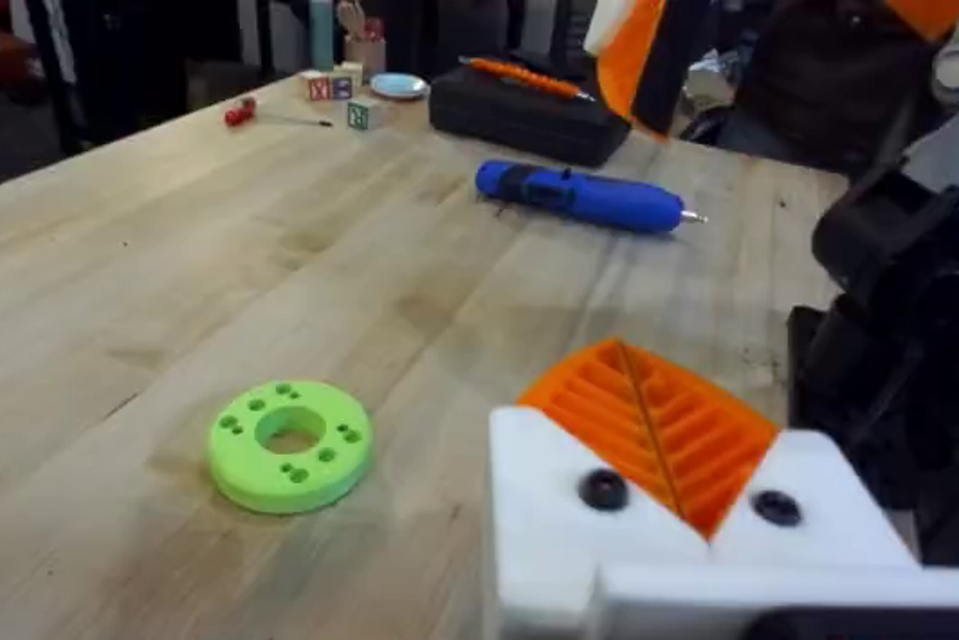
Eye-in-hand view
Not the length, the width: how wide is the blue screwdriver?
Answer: Roughly 45 millimetres.
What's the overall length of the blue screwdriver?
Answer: Roughly 235 millimetres.
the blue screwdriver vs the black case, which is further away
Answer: The black case, I'd say.
